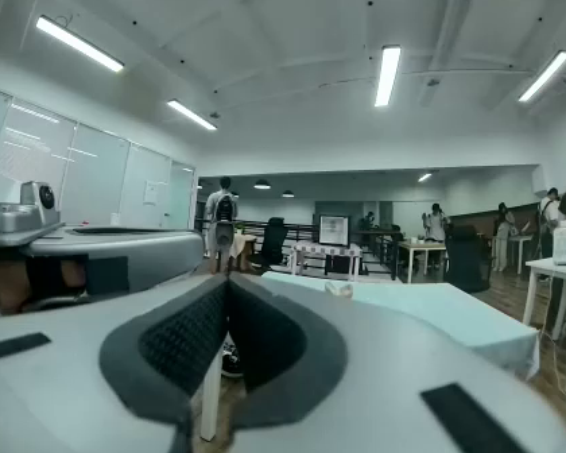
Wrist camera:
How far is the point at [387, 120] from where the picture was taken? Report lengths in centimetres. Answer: 362.6
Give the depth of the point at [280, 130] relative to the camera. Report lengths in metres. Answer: 4.207
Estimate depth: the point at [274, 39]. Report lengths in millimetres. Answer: 2179
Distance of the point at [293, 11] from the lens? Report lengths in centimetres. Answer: 169.8
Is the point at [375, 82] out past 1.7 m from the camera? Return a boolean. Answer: True
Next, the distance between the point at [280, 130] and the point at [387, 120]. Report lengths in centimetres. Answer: 222.2
